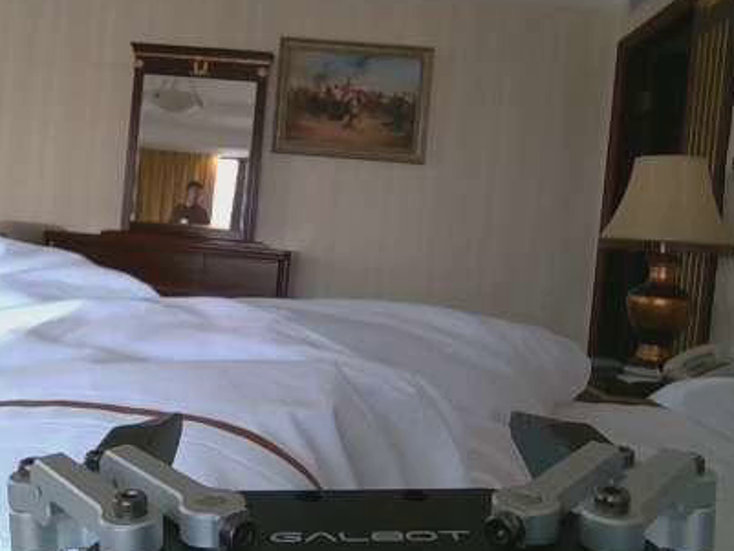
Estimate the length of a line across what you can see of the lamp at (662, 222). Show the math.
Actual size: about 55.2 cm
Endpoints: (645, 155), (686, 317)
Size in pixels = sqrt((686 - 645)^2 + (317 - 155)^2) = 167 px
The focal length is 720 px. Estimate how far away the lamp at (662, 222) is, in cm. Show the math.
Distance = focal length * actual size / size in pixels = 720 * 55.2 / 167 = 238.0 cm
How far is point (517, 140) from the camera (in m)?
3.677
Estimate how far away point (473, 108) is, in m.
3.685
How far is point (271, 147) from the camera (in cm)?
372.9
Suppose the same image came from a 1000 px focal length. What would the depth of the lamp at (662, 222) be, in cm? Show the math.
Distance = focal length * actual size / size in pixels = 1000 * 55.2 / 167 = 330.5 cm
